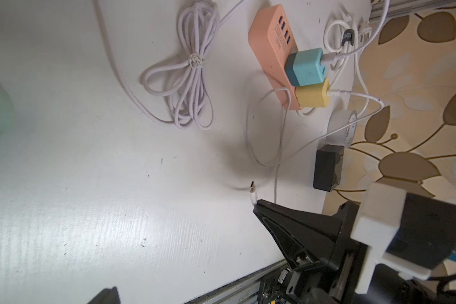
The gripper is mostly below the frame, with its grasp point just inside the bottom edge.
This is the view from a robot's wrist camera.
The teal charger: lateral and vertical shift needed to align the TCP? Report lengths in inches.
To center the teal charger on the tool axis, the gripper moves 5.0 in to the right and 3.2 in up.

Determine if the end effector, advanced 20 in along its pointing direction, would still be short of the teal charger.
no

